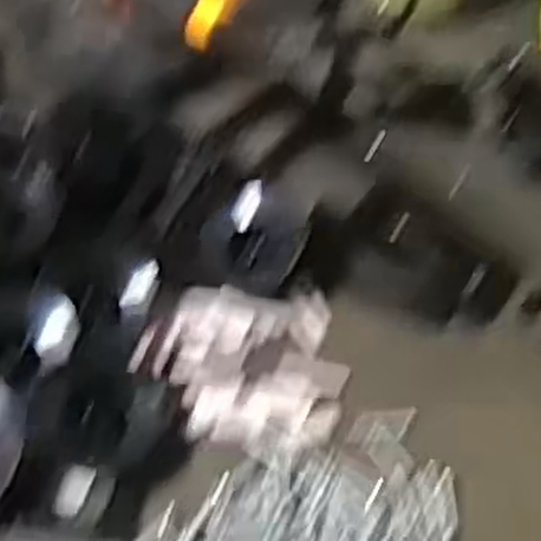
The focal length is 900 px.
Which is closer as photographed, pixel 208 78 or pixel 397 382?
pixel 397 382

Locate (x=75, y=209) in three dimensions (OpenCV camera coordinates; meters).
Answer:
(-0.085, -0.027, 0.393)

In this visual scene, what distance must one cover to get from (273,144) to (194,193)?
0.053 m

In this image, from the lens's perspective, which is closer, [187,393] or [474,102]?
[187,393]

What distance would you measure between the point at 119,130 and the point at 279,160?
0.078 m

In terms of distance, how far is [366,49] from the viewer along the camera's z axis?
0.497 meters

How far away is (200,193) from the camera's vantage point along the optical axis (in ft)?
1.376

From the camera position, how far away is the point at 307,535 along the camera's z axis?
0.337m

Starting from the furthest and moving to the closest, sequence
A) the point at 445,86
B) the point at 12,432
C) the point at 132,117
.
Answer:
the point at 445,86 → the point at 132,117 → the point at 12,432

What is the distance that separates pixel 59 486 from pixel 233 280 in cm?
11.1

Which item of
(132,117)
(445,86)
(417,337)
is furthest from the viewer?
(445,86)

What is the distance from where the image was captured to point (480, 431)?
0.364 meters

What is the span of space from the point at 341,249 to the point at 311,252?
0.57 inches

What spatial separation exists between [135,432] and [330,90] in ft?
0.718

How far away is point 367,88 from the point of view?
1.571ft

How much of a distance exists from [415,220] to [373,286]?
0.046m

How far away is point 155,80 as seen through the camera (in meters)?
0.453

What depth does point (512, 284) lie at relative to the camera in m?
0.409

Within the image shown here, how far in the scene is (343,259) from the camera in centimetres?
40.8

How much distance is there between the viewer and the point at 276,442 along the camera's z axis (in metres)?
0.359

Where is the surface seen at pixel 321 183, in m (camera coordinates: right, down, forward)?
(0.025, -0.042, 0.429)

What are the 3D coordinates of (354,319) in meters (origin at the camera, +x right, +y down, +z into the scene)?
(0.037, 0.021, 0.394)

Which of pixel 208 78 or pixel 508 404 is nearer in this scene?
pixel 508 404
